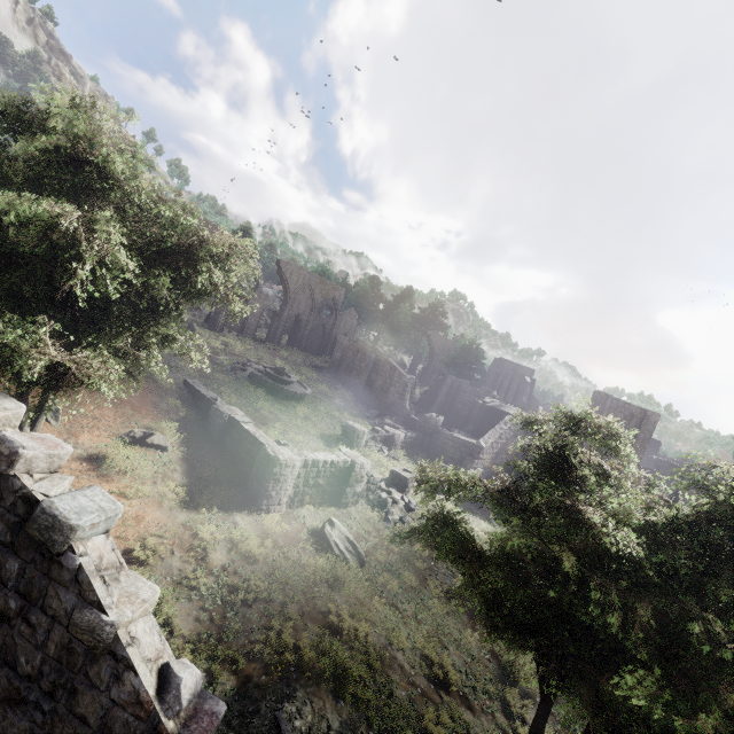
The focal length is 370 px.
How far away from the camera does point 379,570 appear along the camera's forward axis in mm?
15141

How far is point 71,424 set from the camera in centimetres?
1380

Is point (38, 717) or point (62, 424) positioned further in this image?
point (62, 424)

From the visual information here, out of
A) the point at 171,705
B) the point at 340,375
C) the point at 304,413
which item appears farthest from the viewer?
the point at 340,375

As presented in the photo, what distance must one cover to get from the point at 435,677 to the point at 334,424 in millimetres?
18526

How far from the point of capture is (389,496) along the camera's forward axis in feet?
67.7

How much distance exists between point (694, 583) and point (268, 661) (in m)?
10.1

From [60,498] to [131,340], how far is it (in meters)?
5.26

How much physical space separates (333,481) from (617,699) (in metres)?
13.0

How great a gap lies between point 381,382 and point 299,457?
74.3 ft

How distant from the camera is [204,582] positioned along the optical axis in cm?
1067

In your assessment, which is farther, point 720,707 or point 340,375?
point 340,375

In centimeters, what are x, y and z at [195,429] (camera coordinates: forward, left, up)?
(1811, 846, -308)

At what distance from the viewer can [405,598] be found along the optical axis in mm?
14422

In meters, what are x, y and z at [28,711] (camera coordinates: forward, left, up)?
(5.05, 4.66, -4.74)

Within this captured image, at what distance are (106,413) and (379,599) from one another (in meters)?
13.4

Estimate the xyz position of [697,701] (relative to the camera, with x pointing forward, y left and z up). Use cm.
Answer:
(500, -451, -455)

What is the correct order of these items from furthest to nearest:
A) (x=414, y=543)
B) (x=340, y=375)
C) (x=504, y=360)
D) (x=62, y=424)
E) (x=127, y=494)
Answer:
(x=504, y=360), (x=340, y=375), (x=414, y=543), (x=62, y=424), (x=127, y=494)

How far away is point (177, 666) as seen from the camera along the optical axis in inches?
202

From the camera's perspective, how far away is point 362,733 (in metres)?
8.77

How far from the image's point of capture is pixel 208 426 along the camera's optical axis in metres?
18.5

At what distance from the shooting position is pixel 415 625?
1327cm

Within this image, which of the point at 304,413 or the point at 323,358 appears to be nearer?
the point at 304,413
